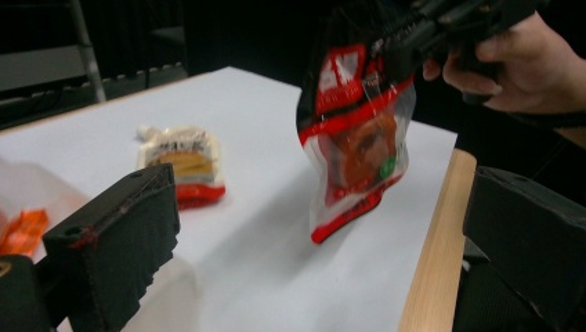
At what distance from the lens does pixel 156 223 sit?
0.08m

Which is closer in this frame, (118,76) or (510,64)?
(510,64)

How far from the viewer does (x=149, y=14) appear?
2207 mm

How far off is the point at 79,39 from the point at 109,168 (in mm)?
1579

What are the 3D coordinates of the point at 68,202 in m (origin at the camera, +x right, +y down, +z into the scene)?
(-0.186, 0.030, 0.246)

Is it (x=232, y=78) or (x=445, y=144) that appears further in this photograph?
(x=232, y=78)

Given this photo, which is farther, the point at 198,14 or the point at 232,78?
the point at 198,14

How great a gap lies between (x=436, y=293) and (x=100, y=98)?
1.92m

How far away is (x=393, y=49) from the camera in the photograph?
182mm

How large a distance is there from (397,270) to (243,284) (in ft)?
0.44

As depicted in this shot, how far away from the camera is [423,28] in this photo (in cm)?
18.8

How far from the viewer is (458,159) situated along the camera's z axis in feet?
1.58

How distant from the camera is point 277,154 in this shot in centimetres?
40.8

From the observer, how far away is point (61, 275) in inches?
2.20

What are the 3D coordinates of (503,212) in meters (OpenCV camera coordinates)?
(0.054, 0.012, 0.076)

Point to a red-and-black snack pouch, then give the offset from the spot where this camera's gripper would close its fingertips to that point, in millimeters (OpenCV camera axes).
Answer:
[355,139], offset (34, -26, 94)

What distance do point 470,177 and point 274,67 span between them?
1.10 m

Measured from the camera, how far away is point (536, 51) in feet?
0.72
